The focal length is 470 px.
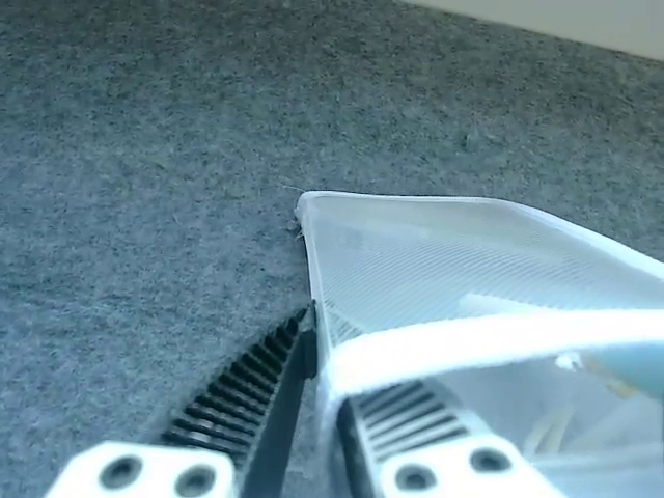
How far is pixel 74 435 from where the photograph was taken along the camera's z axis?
0.727ft

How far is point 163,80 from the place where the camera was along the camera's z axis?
1.083ft

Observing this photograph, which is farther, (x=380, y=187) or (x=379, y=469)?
(x=380, y=187)

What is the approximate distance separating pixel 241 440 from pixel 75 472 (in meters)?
0.026

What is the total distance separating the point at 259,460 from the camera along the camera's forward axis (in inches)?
3.35

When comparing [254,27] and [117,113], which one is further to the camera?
[254,27]

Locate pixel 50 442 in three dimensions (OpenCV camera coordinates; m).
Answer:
(-0.131, 0.091, 0.219)

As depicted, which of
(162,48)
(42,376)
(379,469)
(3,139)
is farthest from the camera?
(162,48)

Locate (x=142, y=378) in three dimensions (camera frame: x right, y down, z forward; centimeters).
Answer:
(-9.6, 6.7, 23.8)

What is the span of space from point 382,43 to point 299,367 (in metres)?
0.332

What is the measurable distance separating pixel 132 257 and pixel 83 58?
16.1 cm

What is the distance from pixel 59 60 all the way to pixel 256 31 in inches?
5.59

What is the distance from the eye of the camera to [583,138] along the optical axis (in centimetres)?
35.6

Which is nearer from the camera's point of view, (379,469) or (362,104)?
(379,469)

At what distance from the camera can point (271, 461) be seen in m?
0.093

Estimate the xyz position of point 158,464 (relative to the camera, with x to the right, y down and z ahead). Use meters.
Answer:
(-0.027, 0.034, 0.073)

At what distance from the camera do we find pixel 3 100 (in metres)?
0.301

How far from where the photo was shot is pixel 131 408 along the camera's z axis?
0.758ft

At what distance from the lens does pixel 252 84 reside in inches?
13.49

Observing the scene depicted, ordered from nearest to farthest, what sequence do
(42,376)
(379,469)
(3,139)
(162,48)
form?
(379,469), (42,376), (3,139), (162,48)

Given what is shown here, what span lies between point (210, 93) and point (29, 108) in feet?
0.374

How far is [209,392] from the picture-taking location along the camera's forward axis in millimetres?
97

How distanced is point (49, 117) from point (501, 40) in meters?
0.342
